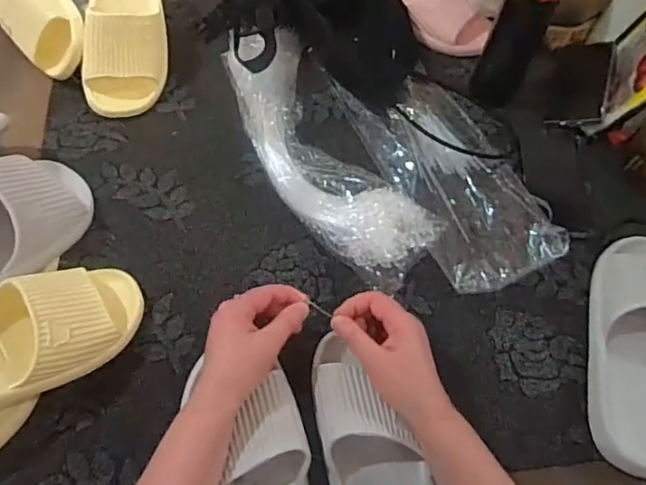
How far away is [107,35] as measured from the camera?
2.221ft

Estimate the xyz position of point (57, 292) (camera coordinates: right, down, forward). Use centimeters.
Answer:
(-25.0, 4.5, 51.8)

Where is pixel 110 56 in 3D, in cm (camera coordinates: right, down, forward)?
(-27.2, -24.0, 68.6)

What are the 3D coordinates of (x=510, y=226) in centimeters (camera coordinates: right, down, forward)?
(22.2, -2.1, 66.0)

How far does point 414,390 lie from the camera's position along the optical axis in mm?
492

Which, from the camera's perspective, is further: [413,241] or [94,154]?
[94,154]

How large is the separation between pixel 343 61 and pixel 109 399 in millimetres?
515

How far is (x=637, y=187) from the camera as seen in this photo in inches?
27.99

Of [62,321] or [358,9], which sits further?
[358,9]

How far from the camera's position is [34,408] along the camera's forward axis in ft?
1.764

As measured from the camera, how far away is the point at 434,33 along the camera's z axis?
80.4 cm

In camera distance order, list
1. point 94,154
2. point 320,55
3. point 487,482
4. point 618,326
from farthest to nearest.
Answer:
1. point 320,55
2. point 94,154
3. point 618,326
4. point 487,482

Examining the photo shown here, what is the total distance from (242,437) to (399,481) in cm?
14.7

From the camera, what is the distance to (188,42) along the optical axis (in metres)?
0.786

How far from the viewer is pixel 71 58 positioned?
0.696m

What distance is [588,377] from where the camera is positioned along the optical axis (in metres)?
0.585

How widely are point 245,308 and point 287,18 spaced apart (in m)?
0.437

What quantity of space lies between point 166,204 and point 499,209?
0.405m

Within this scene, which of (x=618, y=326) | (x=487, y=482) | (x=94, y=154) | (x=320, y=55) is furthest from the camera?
(x=320, y=55)

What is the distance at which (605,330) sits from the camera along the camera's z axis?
1.952 ft

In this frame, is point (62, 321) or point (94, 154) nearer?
point (62, 321)

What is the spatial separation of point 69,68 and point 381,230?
0.462m

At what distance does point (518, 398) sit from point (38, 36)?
0.722 m
